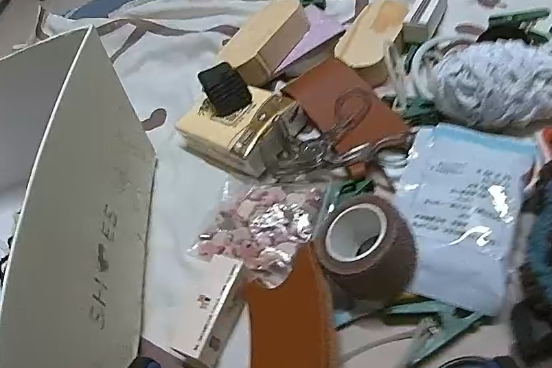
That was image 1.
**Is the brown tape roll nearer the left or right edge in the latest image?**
right

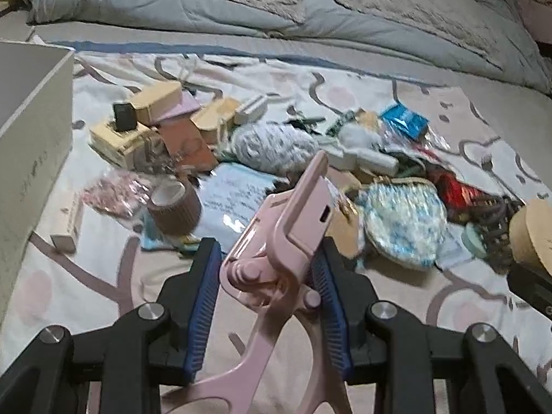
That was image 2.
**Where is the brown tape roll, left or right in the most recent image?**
left

